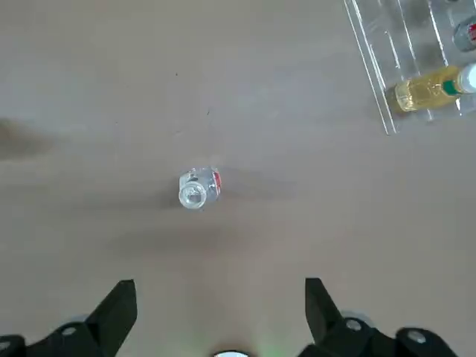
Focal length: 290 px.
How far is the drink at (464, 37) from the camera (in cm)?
50.3
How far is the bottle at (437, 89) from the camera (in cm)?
48.9
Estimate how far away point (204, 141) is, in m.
0.612
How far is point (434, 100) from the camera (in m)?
0.500
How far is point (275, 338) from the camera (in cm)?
67.4
